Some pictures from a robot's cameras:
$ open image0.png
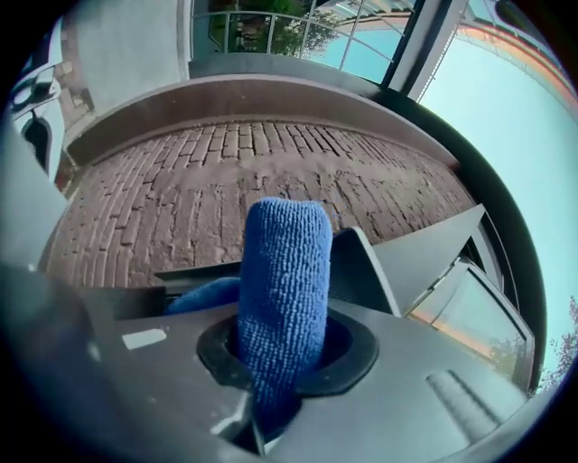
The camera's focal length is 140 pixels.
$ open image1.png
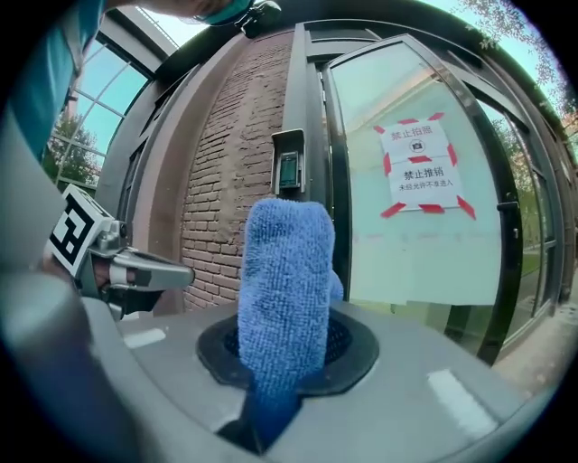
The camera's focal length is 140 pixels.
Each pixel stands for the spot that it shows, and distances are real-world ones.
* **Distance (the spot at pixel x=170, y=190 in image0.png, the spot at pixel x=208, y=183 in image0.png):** 13.2 centimetres
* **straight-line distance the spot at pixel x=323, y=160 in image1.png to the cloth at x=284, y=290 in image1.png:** 71.5 centimetres
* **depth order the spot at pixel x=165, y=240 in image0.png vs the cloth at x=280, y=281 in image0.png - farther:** the spot at pixel x=165, y=240 in image0.png
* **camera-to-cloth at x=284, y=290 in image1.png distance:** 5.2 centimetres
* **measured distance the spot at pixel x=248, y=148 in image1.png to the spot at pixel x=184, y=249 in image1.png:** 83.0 centimetres
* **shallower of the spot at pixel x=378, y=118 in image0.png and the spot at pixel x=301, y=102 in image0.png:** the spot at pixel x=301, y=102 in image0.png
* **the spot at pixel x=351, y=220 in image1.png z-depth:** 60.0 centimetres
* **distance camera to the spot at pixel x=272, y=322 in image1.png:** 4.9 centimetres
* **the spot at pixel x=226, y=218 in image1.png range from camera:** 75.0 centimetres
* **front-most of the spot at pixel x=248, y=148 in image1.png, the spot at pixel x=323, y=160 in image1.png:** the spot at pixel x=323, y=160 in image1.png
